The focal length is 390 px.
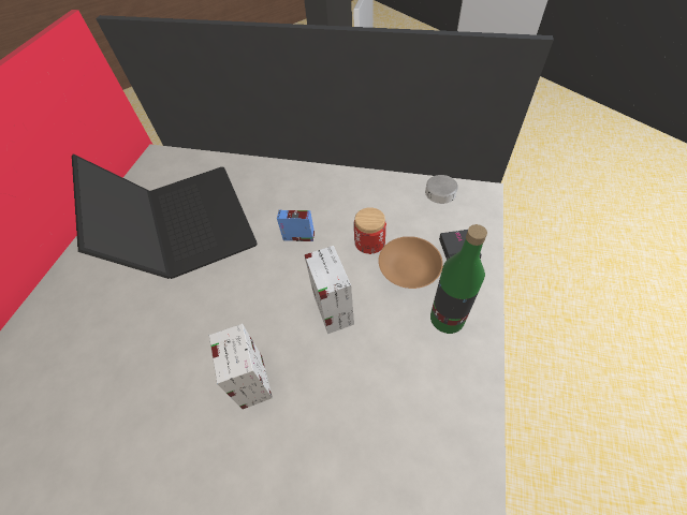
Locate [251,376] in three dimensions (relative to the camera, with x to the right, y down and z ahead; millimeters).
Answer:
(-158, 204, 665)

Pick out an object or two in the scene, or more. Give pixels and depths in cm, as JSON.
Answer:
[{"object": "box", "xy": [295, 225], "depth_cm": 96.4}, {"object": "jar", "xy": [369, 231], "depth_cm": 90.2}, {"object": "can", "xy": [441, 189], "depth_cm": 104.7}]

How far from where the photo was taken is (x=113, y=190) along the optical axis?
1006 mm

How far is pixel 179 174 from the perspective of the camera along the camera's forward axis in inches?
47.19

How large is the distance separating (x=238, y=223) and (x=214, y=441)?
542 mm

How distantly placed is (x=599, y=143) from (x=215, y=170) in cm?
222.4

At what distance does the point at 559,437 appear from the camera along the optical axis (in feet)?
4.511

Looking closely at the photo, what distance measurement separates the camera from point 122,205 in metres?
0.997

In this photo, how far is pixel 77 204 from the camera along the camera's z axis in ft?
2.855

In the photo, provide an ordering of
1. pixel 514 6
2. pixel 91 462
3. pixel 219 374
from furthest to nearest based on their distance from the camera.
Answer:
pixel 514 6 → pixel 91 462 → pixel 219 374

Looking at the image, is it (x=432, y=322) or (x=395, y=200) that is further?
(x=395, y=200)

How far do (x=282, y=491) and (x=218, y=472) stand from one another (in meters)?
0.126

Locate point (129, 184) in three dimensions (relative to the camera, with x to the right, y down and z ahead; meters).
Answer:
(-0.601, -0.206, 1.085)

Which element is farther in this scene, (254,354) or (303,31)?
(303,31)

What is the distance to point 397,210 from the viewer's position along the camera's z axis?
1058mm

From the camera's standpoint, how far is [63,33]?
94.9 centimetres

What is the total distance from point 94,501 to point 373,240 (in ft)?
2.430

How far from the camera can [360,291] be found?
915 millimetres
